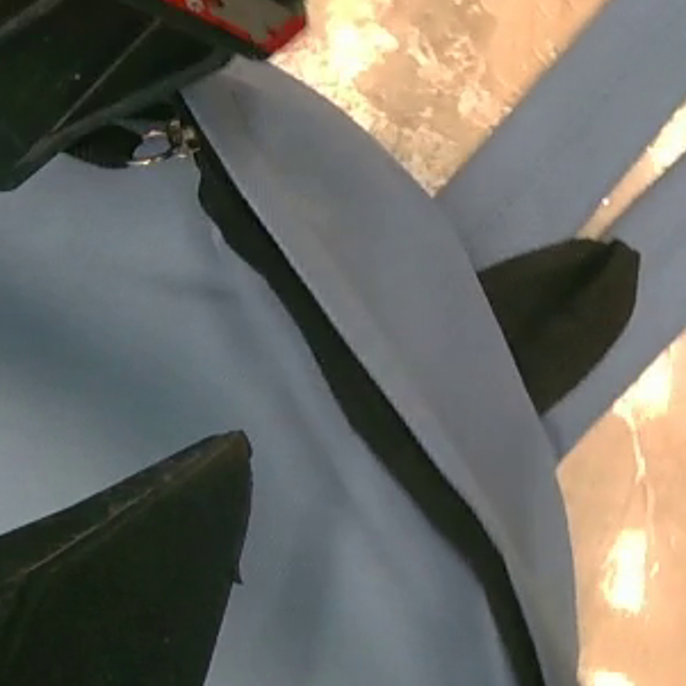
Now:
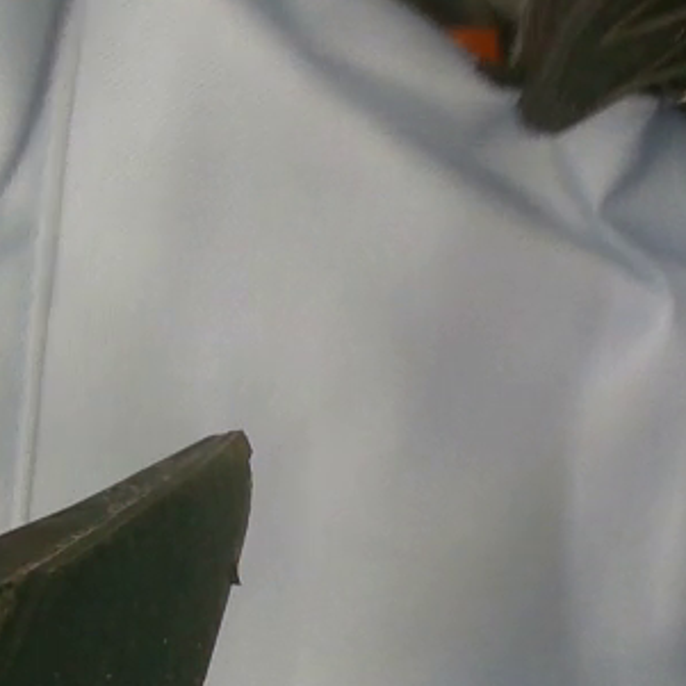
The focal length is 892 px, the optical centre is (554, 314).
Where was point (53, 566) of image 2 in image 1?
on the gripper
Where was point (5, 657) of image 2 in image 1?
on the gripper
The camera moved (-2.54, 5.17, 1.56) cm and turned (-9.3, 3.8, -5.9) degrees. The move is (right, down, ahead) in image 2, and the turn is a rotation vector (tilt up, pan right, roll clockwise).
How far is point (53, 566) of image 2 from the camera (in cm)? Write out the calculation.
In image 1: it moves with the camera, so can't triangulate
Estimated depth ≈ 9.0 cm
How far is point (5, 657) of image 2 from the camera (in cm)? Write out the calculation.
In image 1: it moves with the camera, so can't triangulate
Estimated depth ≈ 8.2 cm
